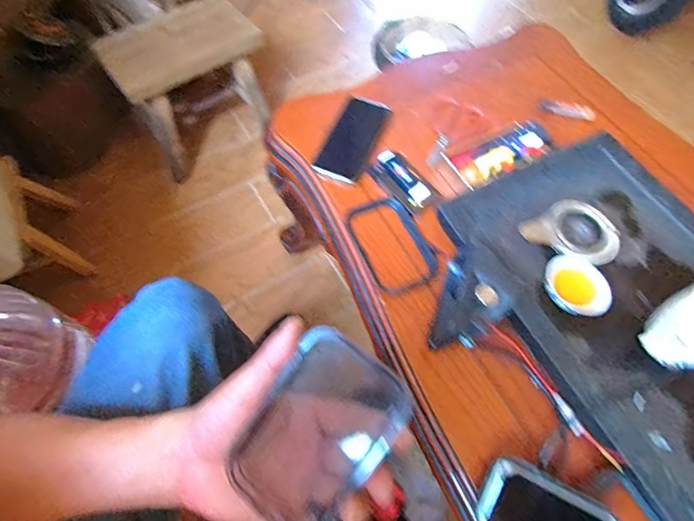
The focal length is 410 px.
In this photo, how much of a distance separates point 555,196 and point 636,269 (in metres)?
0.128

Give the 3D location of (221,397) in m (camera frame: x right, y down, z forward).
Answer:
(-0.089, 0.095, 0.292)

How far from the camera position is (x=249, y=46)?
1.030 metres

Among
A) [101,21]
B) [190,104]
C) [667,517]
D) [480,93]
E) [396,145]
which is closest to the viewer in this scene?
[667,517]

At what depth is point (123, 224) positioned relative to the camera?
1.079 meters

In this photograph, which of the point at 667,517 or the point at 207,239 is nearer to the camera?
the point at 667,517

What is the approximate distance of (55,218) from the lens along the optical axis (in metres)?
0.972

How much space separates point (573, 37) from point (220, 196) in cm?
141.6

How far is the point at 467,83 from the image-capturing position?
2.388ft

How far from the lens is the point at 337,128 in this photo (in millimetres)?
651

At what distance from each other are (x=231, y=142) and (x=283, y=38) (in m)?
0.688

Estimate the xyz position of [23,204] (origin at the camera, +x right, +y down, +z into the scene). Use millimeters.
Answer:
(-732, -129, 872)

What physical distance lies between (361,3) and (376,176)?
1371 mm

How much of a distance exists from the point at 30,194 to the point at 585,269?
112.6 cm

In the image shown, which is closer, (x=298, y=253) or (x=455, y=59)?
(x=455, y=59)

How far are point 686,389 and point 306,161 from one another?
0.536m

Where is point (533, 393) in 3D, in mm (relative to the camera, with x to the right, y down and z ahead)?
(209, 148, 494)

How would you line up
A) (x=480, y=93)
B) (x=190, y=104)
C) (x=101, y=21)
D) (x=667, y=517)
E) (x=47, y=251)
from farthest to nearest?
(x=190, y=104) > (x=101, y=21) > (x=47, y=251) > (x=480, y=93) > (x=667, y=517)

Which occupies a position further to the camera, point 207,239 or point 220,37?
point 207,239

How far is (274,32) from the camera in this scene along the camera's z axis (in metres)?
1.583

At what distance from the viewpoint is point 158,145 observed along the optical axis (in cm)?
111.5

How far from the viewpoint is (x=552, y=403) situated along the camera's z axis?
19.07 inches

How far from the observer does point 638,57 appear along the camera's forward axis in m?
1.470
